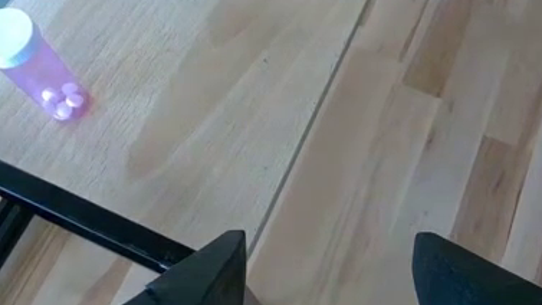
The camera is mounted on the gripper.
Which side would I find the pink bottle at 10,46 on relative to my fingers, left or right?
Left, judging by the image.
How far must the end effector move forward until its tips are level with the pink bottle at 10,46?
Roughly 9.9 cm.
